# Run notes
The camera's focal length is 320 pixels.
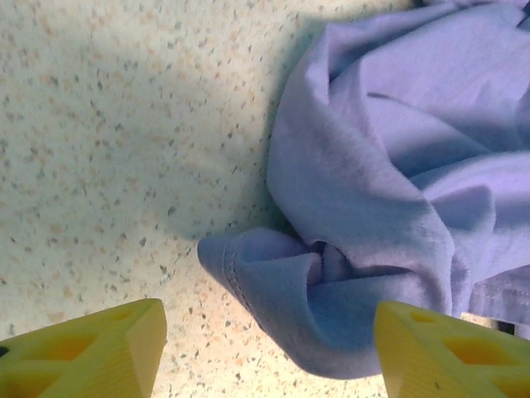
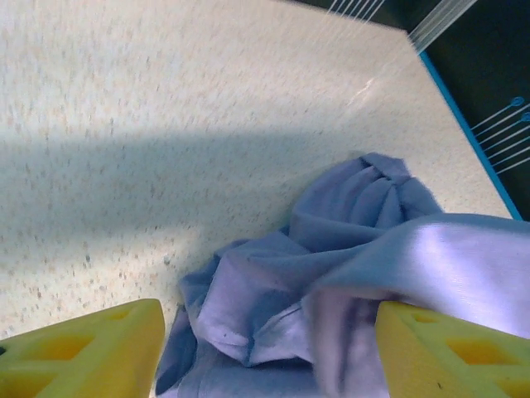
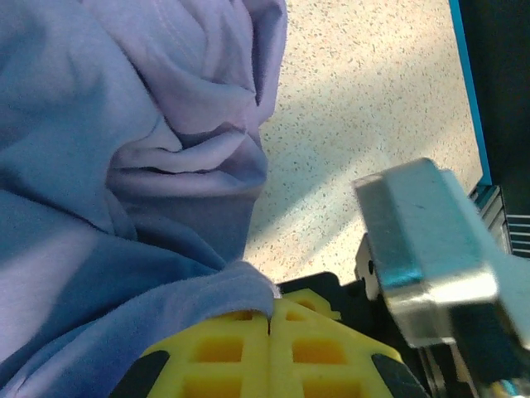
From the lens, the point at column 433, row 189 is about 81 mm away.
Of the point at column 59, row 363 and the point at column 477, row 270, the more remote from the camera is the point at column 59, row 363.
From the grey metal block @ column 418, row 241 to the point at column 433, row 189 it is 15 mm.
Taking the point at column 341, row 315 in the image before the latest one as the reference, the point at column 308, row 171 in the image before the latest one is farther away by 304 mm.
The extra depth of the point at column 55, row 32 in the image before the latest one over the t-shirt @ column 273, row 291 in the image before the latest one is 108 mm.
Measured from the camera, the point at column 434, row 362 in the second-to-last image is 62 mm away.
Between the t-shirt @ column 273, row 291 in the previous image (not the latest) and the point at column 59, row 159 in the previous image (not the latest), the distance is 224 mm.
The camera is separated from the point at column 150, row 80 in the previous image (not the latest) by 368 mm.
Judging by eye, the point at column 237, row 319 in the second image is 228 mm from the camera.
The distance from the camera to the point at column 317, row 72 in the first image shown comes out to 166 mm.
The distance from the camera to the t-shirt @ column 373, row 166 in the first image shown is 138 mm.
